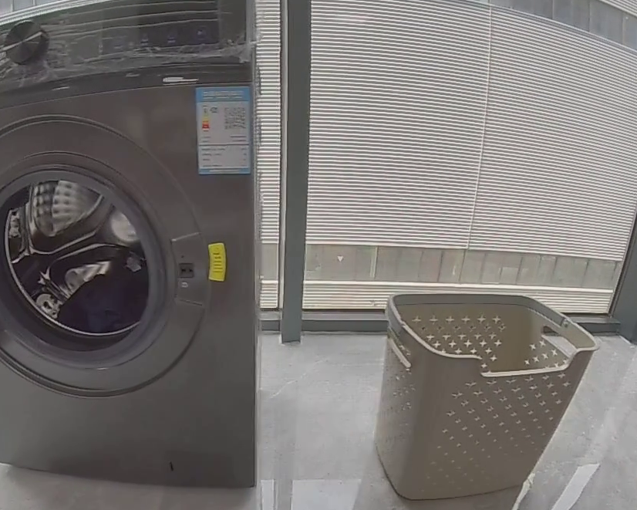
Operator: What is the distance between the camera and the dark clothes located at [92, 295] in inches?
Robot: around 23.4 inches
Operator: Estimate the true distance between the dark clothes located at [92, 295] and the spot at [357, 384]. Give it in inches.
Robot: around 30.3 inches
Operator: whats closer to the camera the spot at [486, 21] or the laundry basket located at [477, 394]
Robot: the laundry basket located at [477, 394]
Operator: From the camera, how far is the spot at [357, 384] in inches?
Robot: around 43.5 inches
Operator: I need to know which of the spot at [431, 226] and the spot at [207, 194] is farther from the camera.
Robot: the spot at [431, 226]
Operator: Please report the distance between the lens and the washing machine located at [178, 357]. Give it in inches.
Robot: around 23.1 inches
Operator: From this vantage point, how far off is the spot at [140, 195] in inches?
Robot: around 20.3 inches
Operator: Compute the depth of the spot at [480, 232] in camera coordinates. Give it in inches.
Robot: around 56.0 inches
